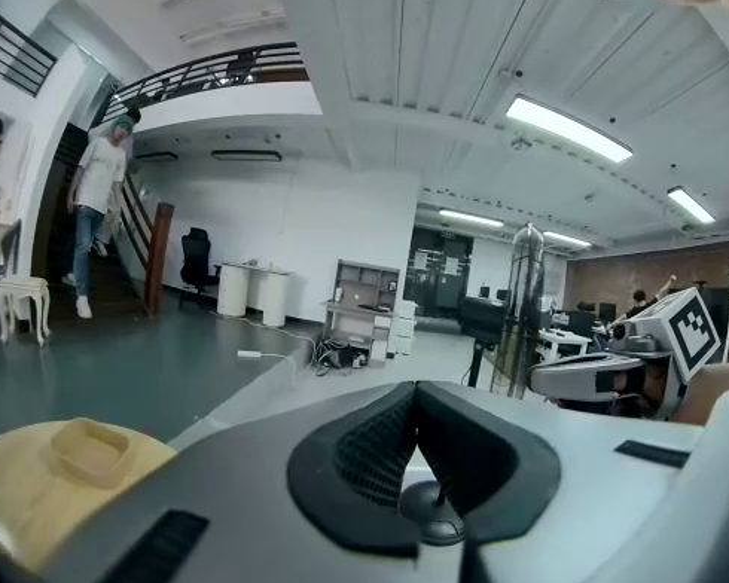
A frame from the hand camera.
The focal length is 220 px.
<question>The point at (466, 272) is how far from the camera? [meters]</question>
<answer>5.19 m.</answer>
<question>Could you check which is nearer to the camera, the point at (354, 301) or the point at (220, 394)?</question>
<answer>The point at (220, 394).</answer>
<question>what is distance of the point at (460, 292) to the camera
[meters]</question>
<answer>5.18 m.</answer>
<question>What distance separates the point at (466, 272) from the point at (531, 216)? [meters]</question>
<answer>2.09 m.</answer>
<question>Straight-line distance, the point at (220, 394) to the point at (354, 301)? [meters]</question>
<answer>2.24 m.</answer>
